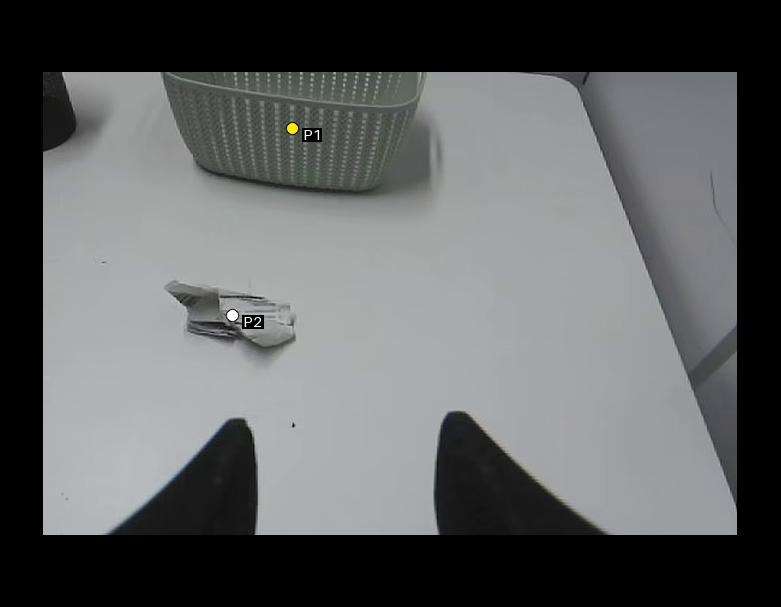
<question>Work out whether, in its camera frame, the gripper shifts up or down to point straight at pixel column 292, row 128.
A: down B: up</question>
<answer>B</answer>
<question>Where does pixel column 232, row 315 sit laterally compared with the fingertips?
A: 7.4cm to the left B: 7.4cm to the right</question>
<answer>A</answer>
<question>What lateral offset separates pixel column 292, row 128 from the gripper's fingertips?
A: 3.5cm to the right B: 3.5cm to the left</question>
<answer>B</answer>
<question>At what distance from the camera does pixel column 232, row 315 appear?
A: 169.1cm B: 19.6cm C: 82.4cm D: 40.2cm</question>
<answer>D</answer>
